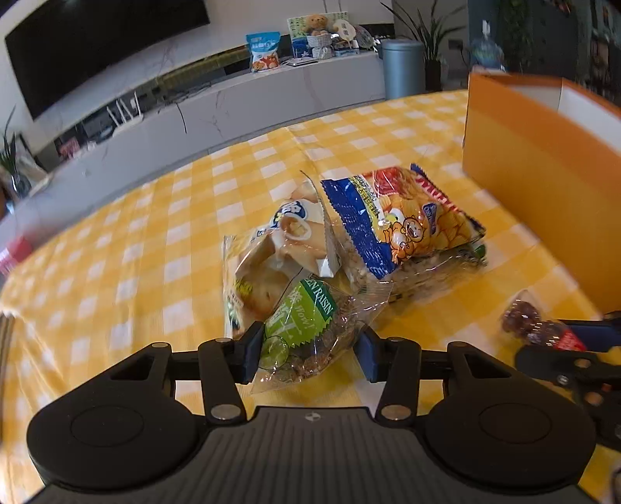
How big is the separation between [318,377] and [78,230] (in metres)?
0.457

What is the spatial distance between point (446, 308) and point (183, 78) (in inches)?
70.70

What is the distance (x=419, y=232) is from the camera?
16.3 cm

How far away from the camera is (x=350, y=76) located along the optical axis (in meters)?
1.412

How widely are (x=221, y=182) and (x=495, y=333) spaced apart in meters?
0.341

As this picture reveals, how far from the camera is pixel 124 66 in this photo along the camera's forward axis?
1.111 metres

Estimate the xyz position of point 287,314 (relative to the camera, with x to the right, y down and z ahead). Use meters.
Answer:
(-0.011, 0.025, 0.132)

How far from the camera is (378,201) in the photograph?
177mm

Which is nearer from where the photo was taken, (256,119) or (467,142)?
(467,142)

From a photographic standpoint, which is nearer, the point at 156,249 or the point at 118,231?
the point at 156,249

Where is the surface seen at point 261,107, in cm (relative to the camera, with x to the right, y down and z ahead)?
(-27.1, -82.1, 139.6)

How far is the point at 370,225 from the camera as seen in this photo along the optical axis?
173 mm

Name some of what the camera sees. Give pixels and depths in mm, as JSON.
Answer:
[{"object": "yellow checked table", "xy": [116, 252], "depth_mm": 299}]

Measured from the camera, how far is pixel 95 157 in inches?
47.11

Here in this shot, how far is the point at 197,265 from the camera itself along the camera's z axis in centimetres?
25.6

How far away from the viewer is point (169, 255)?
0.275 metres

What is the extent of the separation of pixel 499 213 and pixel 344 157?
0.191 metres

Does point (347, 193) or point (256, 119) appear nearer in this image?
point (347, 193)
